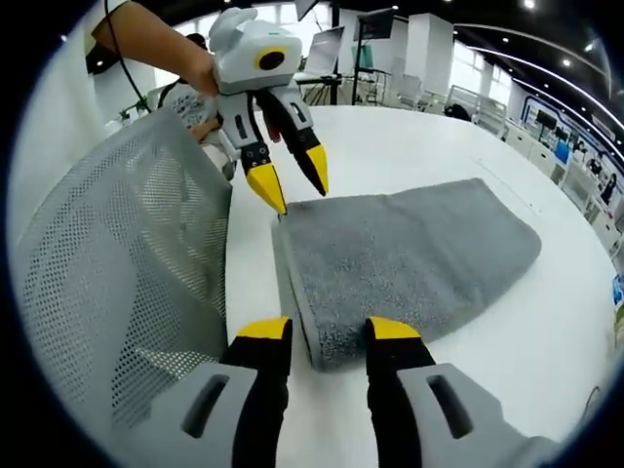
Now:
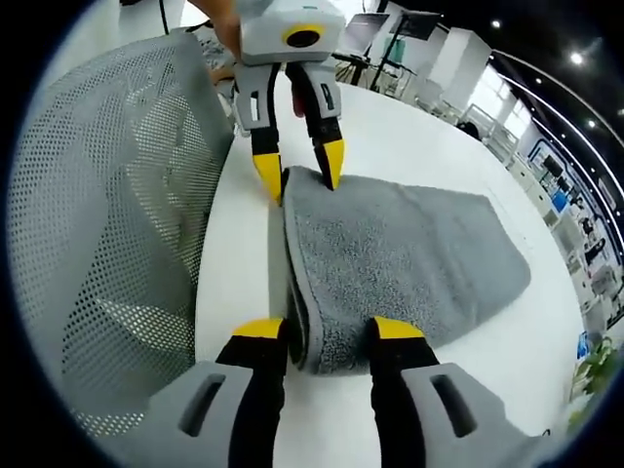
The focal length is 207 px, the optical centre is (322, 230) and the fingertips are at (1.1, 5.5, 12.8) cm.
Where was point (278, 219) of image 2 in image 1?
[280, 253]
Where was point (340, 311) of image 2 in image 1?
[341, 315]
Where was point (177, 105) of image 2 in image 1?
[173, 166]
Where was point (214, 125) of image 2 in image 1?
[210, 180]
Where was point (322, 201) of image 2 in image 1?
[314, 230]
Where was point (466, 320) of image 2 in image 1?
[471, 304]
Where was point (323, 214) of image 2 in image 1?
[317, 241]
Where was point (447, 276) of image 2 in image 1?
[443, 268]
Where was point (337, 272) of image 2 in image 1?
[336, 284]
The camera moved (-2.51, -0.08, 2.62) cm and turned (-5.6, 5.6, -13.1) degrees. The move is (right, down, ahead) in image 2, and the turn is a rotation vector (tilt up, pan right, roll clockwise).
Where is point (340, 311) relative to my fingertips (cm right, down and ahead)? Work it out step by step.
Same point in image 1: (341, 315)
Lens distortion: small
Without the rotation = (341, 315) rotated by (5.6, -5.6, 13.1) degrees = (304, 292)
Shift in x = 304 − 340 = -36 px
Pixels from centre = 304 − 322 = -18 px
Depth = (focal length × move right − pixels from centre × move ahead) ÷ shift = (207 × (-2.51) − (-18) × 2.62) ÷ (-36) = (-519.57 − (-47.16)) ÷ (-36) = -472.41 ÷ (-36) = 13.1 cm
Right of the camera ≈ 1.2 cm
Down from the camera ≈ 5.4 cm
From the fingertips = (right, down, depth) − fingertips = (1.2, 5.4, 13.1) − (1.1, 5.5, 12.8) = (0.1, -0.1, 0.3) cm
Would the fingertips close on that exact spot? yes
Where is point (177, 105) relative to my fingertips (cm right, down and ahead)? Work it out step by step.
Same point in image 1: (173, 166)
Lens distortion: too large to triangulate
Depth ≈ 14.2 cm
Right of the camera ≈ -14.6 cm
Down from the camera ≈ -12.6 cm
From the fingertips = (right, down, depth) − fingertips = (-14.6, -12.6, 14.2) − (1.1, 5.5, 12.8) = (-15.7, -18.1, 1.4) cm
Would the fingertips close on that exact spot? no
